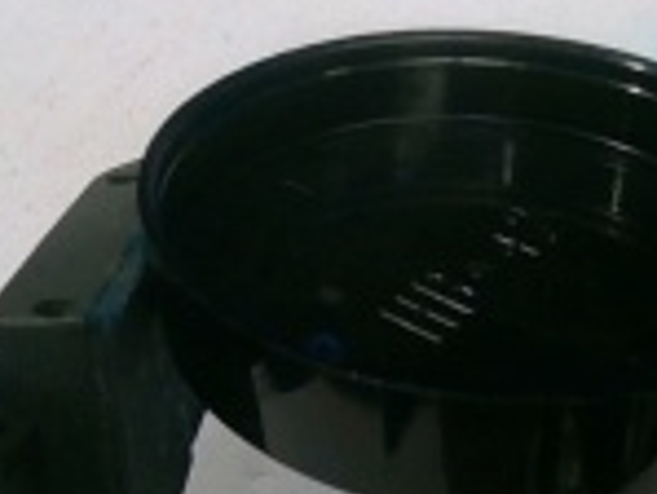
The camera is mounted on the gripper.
does the surface at (460, 310) exceed 20 centimetres in distance from the camera
Return a boolean.
false
Next: depth of the surface at (6, 156) minus depth of the surface at (531, 266). Use centimetres. Use a full sentence.
From the viewpoint, the surface at (6, 156) is farther than the surface at (531, 266) by approximately 8.7 centimetres.
Could you tell me how far apart the surface at (103, 478) and the surface at (138, 438) really are (centimetres)? Use a full sentence.
The direct distance between the surface at (103, 478) and the surface at (138, 438) works out to 0.5 centimetres.
